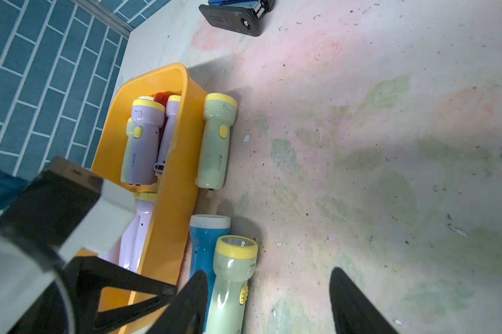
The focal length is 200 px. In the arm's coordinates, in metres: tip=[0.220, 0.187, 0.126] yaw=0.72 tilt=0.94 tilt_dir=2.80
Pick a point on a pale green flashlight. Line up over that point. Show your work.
Pale green flashlight: pixel (235, 249)
Spot straight below the gripper: (333, 256)
Offset right in the image ~ -0.083 m
Offset up in the image ~ 0.004 m
Image right, in the arm's axes = (cos(yaw), sin(yaw)) = (cos(0.72), sin(0.72)) = (0.752, 0.659)
Image up, in the arm's axes = (-sin(yaw), cos(yaw)) = (-0.659, 0.752)
Move = offset right * image right + offset up * image up = -0.083 * (0.752, 0.659) + 0.004 * (-0.659, 0.752) = (-0.065, -0.052) m
Target = tip + move = (0.220, 0.187) + (-0.065, -0.052) = (0.155, 0.135) m
Distance to move = sqrt((-0.065)**2 + (-0.052)**2) = 0.083 m
Lined up before the move (within 0.02 m)? 0.083 >= 0.02, so no
